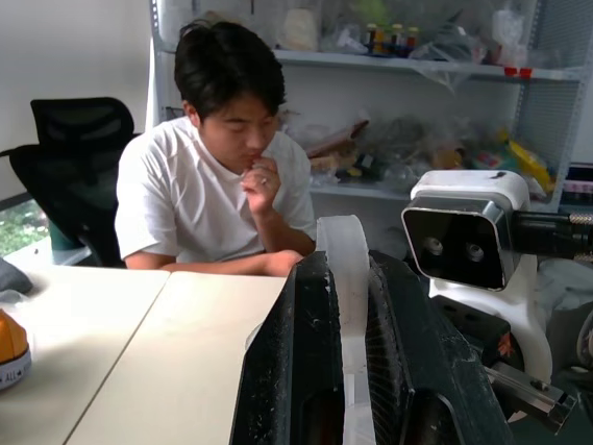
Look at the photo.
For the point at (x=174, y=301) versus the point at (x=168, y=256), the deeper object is the point at (x=168, y=256).
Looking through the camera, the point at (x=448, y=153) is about 156.8 centimeters away.
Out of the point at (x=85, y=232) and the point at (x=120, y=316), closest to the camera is the point at (x=120, y=316).
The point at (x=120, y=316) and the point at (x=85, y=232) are 72.2 centimeters apart.
